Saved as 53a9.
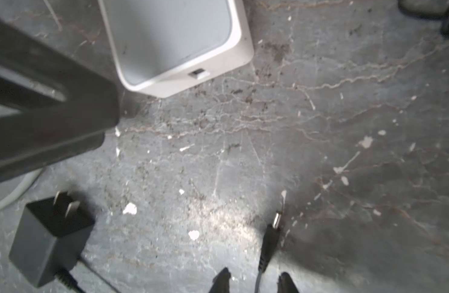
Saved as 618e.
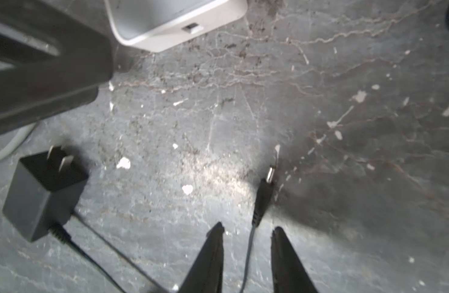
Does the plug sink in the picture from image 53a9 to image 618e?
No.
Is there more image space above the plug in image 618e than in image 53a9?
No.
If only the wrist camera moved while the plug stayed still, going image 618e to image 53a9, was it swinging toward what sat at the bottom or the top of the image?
The top.
